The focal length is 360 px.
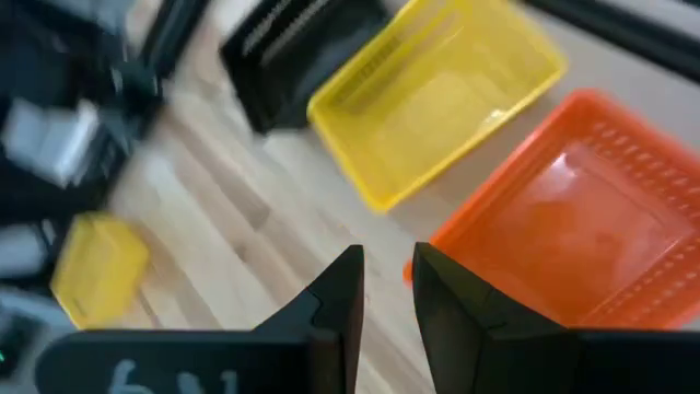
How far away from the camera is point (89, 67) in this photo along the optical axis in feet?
1.498

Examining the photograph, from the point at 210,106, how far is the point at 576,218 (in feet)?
1.574

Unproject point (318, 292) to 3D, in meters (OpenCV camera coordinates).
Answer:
(-0.007, 0.018, 0.071)

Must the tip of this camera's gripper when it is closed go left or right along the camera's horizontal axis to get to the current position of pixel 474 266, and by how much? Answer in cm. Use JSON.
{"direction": "right", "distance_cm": 8.7}

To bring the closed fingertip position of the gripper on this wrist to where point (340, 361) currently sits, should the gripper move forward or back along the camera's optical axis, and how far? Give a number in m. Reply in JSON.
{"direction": "back", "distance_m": 0.051}

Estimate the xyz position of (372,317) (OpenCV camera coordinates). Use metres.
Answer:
(0.018, 0.123, 0.369)

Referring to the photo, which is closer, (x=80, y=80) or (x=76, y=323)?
(x=80, y=80)

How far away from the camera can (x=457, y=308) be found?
73 mm

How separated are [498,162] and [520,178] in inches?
1.75

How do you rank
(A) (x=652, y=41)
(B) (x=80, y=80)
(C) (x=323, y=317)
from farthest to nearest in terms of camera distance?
1. (B) (x=80, y=80)
2. (A) (x=652, y=41)
3. (C) (x=323, y=317)

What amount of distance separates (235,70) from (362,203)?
0.186 m

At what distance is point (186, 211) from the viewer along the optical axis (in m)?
0.527

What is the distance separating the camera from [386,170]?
0.312m

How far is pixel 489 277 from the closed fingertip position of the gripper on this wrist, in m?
0.206

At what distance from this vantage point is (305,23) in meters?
0.346

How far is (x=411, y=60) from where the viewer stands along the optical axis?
298mm

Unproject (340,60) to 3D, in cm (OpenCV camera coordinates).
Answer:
(-1.4, -14.0, 35.3)

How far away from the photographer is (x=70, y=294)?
57.1 centimetres

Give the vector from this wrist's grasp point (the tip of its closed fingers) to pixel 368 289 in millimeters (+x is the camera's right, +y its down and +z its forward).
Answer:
(3, 76, 264)

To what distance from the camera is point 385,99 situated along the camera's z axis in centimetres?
31.8

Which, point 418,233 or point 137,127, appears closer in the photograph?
point 418,233

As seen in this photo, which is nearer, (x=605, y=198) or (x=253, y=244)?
(x=605, y=198)

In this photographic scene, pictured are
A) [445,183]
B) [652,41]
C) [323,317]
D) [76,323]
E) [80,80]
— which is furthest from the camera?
[76,323]

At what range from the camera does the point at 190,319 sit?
0.508 m

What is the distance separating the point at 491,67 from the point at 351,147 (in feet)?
0.419

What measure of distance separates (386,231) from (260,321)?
0.683 ft

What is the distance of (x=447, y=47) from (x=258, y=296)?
1.163 ft
